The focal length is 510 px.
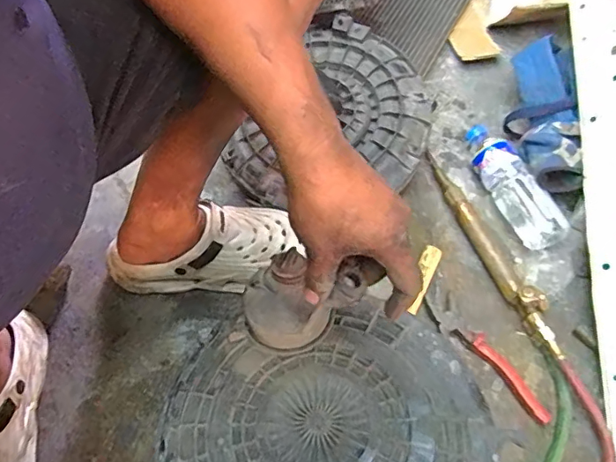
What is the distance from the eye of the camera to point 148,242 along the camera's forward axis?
25.43 inches

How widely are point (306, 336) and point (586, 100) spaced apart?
0.58 metres

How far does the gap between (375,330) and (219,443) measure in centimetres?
18.7

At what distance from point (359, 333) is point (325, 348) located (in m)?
0.04

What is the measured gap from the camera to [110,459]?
607 millimetres

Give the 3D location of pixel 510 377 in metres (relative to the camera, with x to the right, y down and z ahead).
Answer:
(0.256, 0.186, 0.668)

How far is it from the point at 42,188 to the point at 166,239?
32.9 centimetres

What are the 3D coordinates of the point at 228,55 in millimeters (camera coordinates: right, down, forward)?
(-55, -120, 346)

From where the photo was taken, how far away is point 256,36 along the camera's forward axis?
0.34 m

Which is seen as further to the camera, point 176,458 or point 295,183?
point 176,458

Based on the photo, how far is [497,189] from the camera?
31.59 inches

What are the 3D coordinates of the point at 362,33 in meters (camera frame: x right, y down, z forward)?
(0.086, -0.317, 0.824)

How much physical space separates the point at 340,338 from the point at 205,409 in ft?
0.49

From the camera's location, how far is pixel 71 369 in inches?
25.84

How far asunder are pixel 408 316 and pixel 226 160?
39.0 centimetres

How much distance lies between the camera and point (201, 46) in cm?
35.0

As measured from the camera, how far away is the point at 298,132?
1.158 ft

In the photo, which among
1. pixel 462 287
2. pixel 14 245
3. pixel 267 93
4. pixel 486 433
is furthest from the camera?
pixel 462 287

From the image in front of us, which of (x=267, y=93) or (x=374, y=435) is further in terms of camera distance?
(x=374, y=435)

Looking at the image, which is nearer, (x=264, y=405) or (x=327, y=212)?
(x=327, y=212)

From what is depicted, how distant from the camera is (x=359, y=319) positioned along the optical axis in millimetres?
532

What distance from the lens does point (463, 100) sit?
910mm

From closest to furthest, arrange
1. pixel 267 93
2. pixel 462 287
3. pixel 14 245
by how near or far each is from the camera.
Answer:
1. pixel 14 245
2. pixel 267 93
3. pixel 462 287
